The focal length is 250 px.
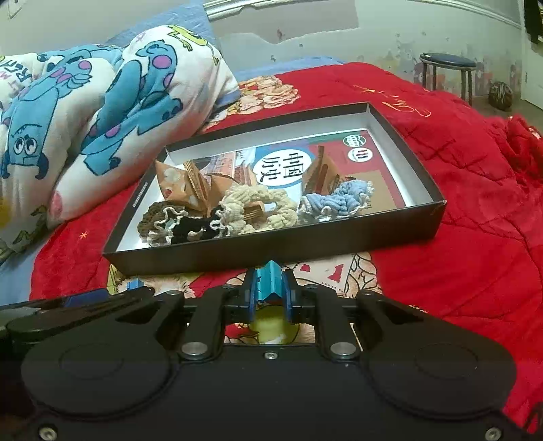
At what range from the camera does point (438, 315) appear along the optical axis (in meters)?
0.134

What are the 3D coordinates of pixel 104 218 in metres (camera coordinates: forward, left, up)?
(0.328, 0.255, -0.007)

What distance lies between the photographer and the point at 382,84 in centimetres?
46.0

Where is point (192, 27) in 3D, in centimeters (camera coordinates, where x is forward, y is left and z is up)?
(84.0, 33.6, 80.4)

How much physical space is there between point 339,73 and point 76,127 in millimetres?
607

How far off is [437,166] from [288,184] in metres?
0.171

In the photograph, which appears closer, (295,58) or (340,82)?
(340,82)

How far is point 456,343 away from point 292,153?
0.950 feet

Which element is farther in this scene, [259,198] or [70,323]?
[259,198]

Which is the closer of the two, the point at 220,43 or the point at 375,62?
the point at 220,43

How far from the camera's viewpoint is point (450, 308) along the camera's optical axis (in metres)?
0.133

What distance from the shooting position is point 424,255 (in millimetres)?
173

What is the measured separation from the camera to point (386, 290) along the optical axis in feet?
0.541

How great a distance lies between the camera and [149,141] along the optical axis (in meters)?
0.366

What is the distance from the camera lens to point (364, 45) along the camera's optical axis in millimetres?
1020

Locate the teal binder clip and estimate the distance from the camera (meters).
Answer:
(270, 282), 0.124 meters

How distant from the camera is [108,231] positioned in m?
0.301

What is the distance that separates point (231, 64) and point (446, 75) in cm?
134.8
